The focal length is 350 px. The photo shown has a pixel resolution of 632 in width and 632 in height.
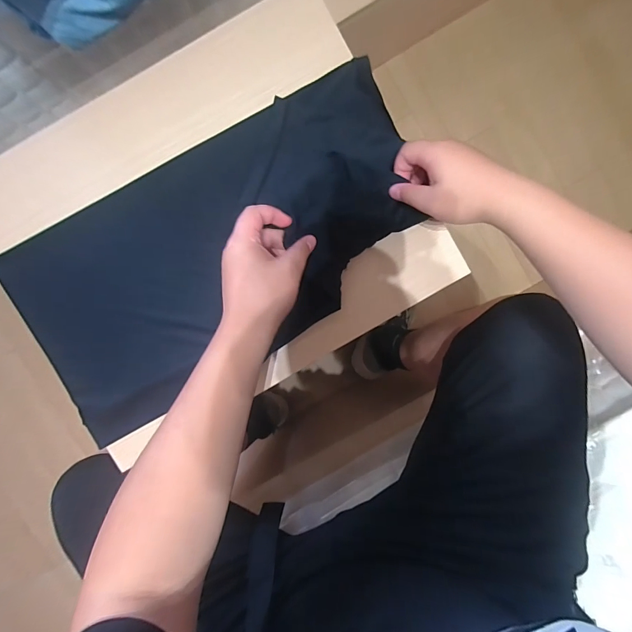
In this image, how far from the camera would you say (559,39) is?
0.849m

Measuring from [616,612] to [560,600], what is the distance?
0.214 meters

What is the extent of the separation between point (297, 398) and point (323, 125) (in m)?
0.704

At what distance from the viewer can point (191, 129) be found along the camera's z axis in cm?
41.6

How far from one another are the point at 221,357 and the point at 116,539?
0.474ft

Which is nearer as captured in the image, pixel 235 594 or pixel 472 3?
pixel 235 594

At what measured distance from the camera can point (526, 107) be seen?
2.947ft

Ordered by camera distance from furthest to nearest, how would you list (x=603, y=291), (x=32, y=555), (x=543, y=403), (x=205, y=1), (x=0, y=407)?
(x=32, y=555) → (x=0, y=407) → (x=205, y=1) → (x=543, y=403) → (x=603, y=291)

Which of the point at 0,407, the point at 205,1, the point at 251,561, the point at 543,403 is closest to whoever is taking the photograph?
the point at 543,403

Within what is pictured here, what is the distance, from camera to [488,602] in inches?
13.53

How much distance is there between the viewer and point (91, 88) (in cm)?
54.7

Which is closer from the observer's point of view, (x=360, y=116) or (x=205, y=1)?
(x=360, y=116)

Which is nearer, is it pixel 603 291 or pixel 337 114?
pixel 603 291

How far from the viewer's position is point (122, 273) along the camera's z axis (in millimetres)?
420

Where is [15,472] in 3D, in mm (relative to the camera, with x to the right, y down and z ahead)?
(-805, 414, 985)

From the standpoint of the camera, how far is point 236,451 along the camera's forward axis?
0.312 m

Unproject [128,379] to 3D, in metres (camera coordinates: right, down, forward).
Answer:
(-0.226, 0.074, 0.435)

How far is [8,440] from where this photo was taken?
927 mm

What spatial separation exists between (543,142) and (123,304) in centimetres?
107.9

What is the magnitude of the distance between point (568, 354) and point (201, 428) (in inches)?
15.17

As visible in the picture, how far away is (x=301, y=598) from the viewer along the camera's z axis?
38.5 cm

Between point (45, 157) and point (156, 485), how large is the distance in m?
0.395

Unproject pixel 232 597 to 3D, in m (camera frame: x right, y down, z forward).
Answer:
(-0.092, 0.311, 0.415)
